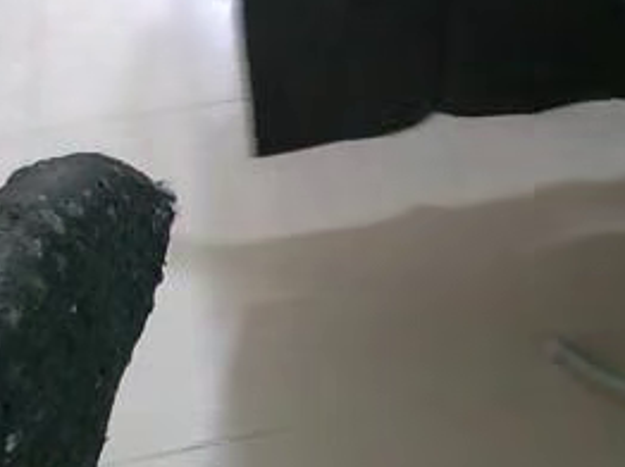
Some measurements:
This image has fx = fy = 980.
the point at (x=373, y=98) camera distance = 37.2 inches
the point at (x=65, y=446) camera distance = 3.3 inches
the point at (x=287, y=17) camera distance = 34.1 inches
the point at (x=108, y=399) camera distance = 3.7 inches
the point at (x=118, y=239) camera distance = 3.8 inches
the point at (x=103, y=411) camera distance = 3.6 inches
